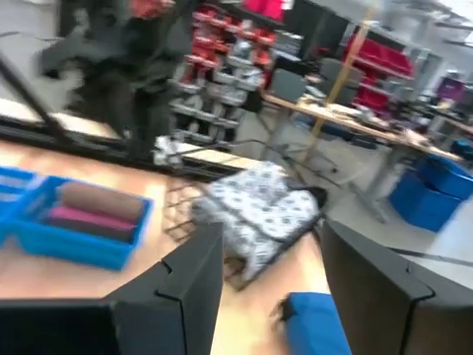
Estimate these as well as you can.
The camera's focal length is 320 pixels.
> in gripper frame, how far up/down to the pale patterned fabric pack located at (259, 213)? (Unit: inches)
down by 7.3 inches
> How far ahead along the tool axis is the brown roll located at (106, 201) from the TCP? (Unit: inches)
11.7 inches
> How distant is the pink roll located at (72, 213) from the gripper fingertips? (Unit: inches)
15.6 inches
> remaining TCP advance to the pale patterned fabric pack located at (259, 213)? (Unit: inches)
14.8 inches
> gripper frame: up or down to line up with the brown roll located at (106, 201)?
down
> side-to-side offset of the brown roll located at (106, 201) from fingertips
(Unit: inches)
left by 7.7 inches
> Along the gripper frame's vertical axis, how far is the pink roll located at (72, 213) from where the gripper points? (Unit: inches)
down by 5.5 inches
